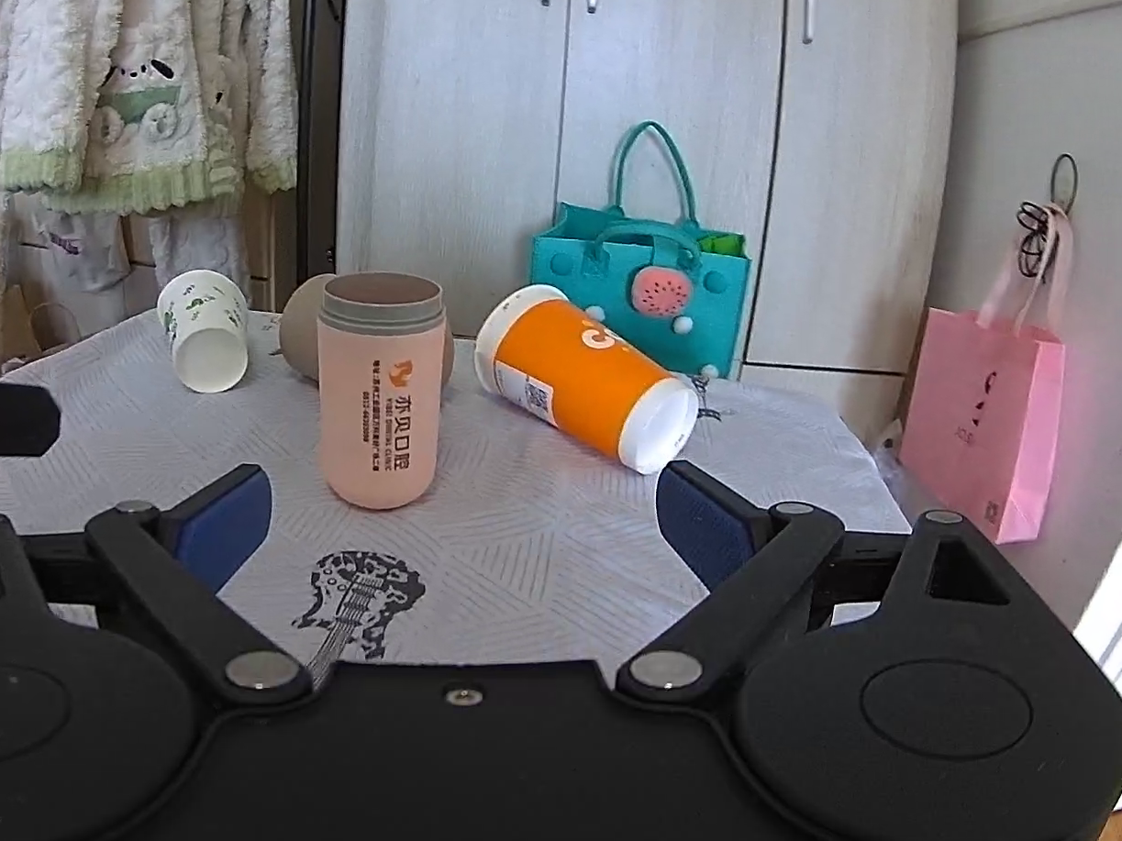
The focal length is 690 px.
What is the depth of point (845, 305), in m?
1.057
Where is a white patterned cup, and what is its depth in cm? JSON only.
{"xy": [205, 330], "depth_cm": 44.0}
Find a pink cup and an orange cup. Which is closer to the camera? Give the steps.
Pink cup: at (378, 403), depth ≈ 31.6 cm
Orange cup: at (587, 378), depth ≈ 40.6 cm
Depths: 31.6 < 40.6
Closer to the camera: pink cup
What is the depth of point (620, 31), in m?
0.976
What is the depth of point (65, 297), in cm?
138.5
